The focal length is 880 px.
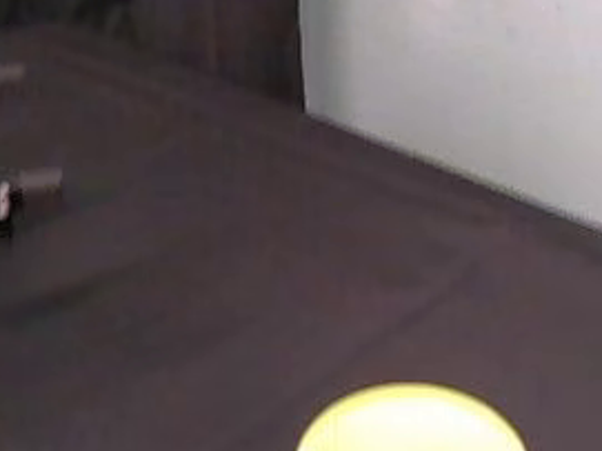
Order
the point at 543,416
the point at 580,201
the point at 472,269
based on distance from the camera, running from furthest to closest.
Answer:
the point at 580,201
the point at 472,269
the point at 543,416

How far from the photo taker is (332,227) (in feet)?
1.716

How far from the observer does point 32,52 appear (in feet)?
2.658

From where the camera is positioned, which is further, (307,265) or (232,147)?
(232,147)

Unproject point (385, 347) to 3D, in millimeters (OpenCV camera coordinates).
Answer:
(41, 60, 425)

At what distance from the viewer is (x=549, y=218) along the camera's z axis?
20.26 inches

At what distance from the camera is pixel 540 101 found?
82.6 centimetres

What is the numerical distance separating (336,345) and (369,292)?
1.90 inches

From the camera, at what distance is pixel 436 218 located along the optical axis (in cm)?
52.4

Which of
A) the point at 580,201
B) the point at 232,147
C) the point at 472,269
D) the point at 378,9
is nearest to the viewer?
the point at 472,269

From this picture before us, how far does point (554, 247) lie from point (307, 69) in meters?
0.632

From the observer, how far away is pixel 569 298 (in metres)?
0.448

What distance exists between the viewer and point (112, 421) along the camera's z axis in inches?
15.34

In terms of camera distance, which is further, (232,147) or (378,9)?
(378,9)

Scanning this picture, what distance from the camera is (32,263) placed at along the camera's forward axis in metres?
0.504

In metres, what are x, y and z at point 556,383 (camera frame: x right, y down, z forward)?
(0.118, 0.073, 0.395)

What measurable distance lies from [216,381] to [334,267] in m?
0.107

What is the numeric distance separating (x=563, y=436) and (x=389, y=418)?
15.1cm

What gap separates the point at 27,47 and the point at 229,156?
31.7 cm

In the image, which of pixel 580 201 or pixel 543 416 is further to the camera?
pixel 580 201

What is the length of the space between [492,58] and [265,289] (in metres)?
0.476

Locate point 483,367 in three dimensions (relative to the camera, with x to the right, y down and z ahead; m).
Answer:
(0.086, 0.067, 0.408)

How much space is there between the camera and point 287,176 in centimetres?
57.9
